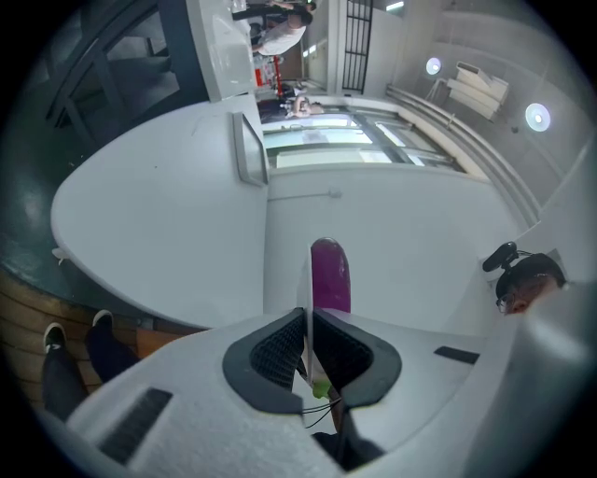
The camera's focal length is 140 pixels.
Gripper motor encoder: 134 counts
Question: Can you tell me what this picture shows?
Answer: It's a fisheye view from a gripper holding a purple object with a green tip in a white room with several people around.

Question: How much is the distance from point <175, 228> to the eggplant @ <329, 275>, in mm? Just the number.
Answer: 233

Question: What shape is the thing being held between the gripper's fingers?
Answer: It looks long and narrow with a rounded end.

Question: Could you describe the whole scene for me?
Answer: Two dark, textured gripper fingers hold a purple item in front of large white surfaces. Someone wearing a dark cap and glasses is at the right, and other people are visible near the top. There are also windows, bright round lights, and someone's legs in dark trousers at the lower left.

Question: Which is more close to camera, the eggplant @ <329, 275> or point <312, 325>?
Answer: point <312, 325>

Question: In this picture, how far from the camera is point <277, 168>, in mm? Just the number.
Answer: 1181

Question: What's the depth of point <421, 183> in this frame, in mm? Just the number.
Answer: 1114

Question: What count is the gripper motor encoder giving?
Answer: The gripper motor encoder reads 134 counts.

